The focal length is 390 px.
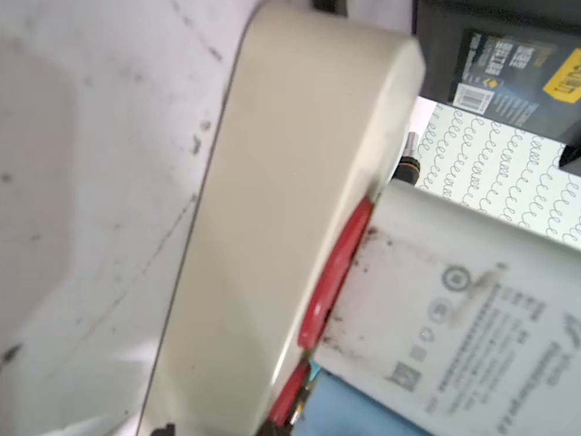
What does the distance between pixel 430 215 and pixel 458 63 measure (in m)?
0.18

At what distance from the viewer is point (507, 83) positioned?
233 millimetres

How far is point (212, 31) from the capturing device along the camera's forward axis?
6.7 cm

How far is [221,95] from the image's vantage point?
7.7cm

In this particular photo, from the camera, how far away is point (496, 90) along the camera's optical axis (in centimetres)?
24.7

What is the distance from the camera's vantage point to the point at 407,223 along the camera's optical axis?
0.08m

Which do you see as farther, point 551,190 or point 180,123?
point 551,190

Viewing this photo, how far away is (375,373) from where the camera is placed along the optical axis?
86 millimetres

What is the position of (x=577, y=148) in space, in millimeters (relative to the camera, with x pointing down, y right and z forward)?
(-37, 164, 268)

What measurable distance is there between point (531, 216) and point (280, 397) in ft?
2.15

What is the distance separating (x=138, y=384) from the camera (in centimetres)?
9.1

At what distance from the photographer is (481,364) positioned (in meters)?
0.08

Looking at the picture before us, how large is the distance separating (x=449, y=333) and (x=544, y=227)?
0.65 meters

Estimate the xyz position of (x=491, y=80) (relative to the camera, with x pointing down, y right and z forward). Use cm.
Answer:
(-6.9, 10.4, 23.7)

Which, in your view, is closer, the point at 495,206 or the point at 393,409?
the point at 393,409

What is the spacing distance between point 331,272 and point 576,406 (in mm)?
45

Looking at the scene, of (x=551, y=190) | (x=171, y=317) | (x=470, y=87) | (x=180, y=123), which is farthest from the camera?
(x=551, y=190)

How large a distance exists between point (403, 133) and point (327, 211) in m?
0.03

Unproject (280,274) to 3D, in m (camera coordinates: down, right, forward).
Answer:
(0.011, -0.003, 0.079)

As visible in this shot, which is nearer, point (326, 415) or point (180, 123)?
point (180, 123)

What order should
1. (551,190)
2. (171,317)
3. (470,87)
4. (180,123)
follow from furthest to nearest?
(551,190)
(470,87)
(171,317)
(180,123)

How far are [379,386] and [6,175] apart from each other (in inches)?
3.06

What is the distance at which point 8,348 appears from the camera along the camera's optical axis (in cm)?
5.0
